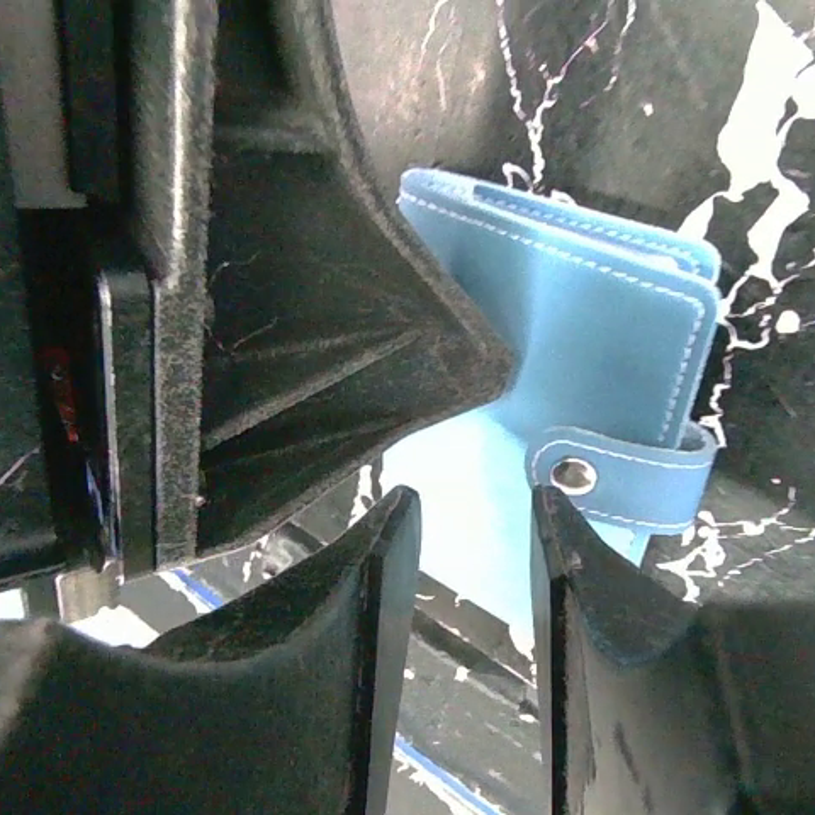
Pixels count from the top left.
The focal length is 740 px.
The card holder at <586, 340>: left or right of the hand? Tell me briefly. Right, that's it.
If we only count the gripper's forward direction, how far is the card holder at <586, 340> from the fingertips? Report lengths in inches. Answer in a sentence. That'd be 1.1 in.
